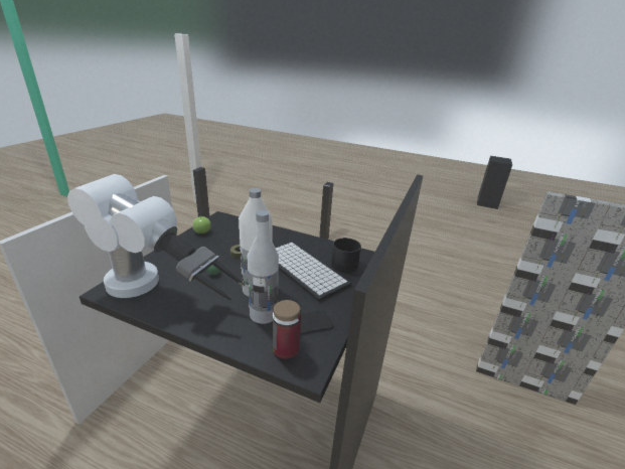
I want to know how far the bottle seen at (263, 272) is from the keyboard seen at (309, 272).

0.29 meters

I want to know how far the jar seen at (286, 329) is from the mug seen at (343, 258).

0.40 meters

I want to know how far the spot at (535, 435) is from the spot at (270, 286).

1.38 meters

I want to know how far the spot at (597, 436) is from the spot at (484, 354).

0.51 meters

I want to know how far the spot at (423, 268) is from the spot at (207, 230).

1.71 meters

